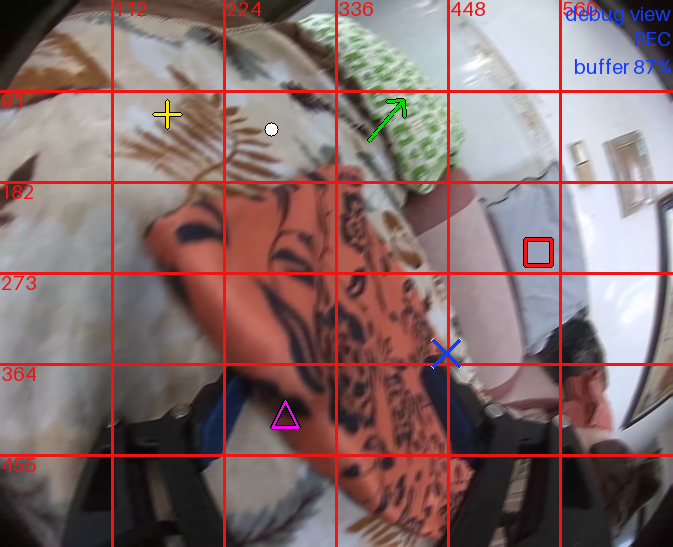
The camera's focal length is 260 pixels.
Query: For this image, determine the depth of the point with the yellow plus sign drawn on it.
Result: around 11.7 centimetres
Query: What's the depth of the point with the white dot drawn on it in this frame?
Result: around 21.8 centimetres
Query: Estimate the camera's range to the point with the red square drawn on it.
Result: around 64.6 centimetres
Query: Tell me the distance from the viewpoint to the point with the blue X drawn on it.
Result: around 46.2 centimetres
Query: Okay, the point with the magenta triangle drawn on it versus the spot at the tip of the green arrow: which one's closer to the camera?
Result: the point with the magenta triangle drawn on it
